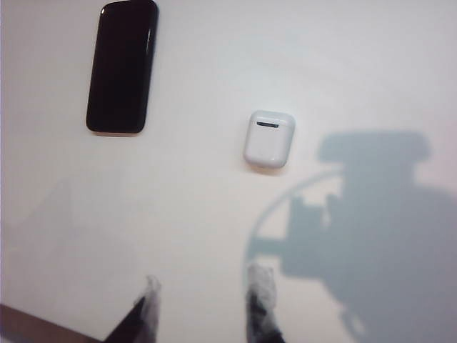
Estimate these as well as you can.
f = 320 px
How far does the hand need to go straight ahead to be even with the phone located at <127, 23>?
a. 181 millimeters b. 90 millimeters c. 44 millimeters d. 366 millimeters
d.
Test item: indicate whether the phone located at <127, 23> is located left or right of the gripper.
a. left b. right
a.
